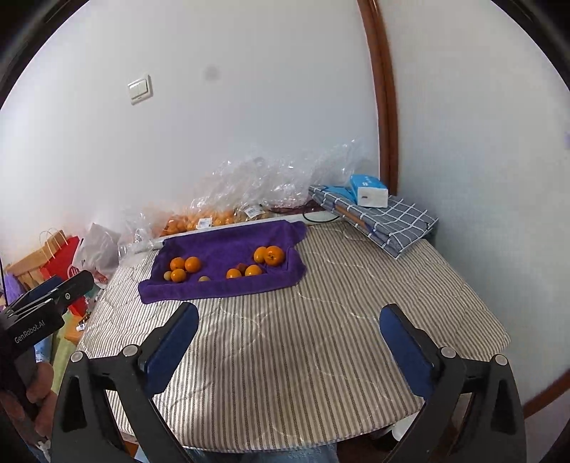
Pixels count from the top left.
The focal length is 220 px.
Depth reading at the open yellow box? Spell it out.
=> not in the image
Compute the norm of the vector from the spot at column 310, row 136 to the tissue pack at column 369, row 191. Spell it out.
=> twenty-eight centimetres
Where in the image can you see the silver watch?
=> no silver watch in this image
Checking: how far is the spot at column 311, row 118 from the small brownish fruit at column 204, row 279? Spell it out.
=> fifty-seven centimetres
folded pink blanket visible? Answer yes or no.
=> no
